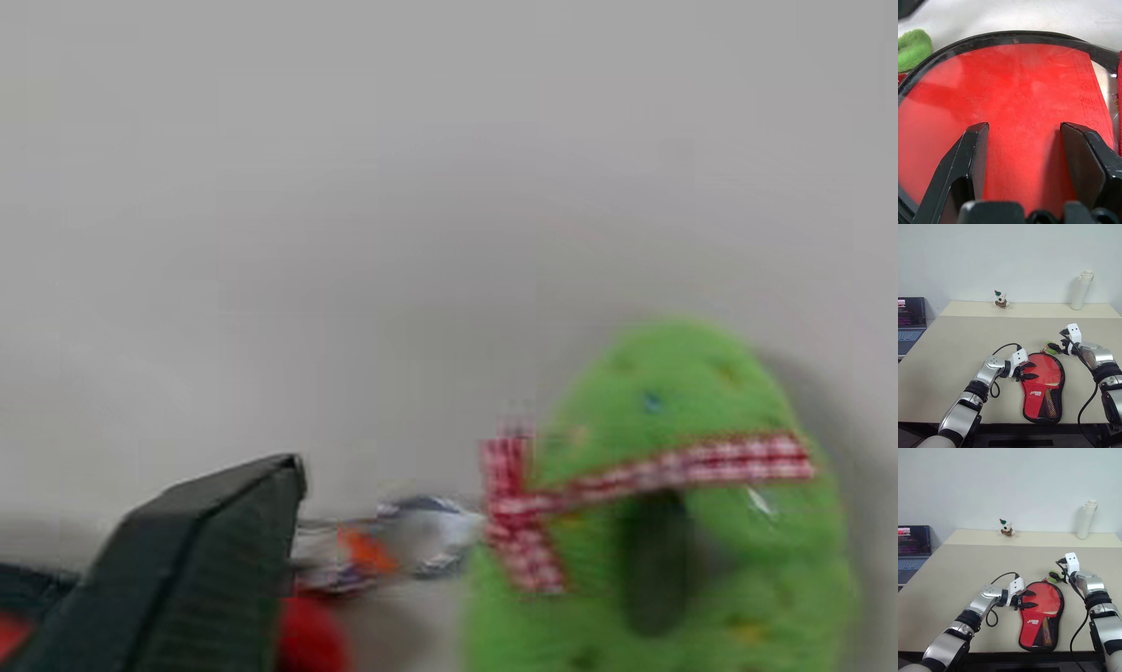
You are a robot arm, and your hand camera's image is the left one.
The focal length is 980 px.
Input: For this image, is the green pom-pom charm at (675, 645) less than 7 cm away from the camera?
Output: no
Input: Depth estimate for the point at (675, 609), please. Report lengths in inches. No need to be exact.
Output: about 6 in
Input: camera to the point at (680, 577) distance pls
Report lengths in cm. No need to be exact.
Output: about 14 cm
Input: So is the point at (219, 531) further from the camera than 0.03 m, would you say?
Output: yes
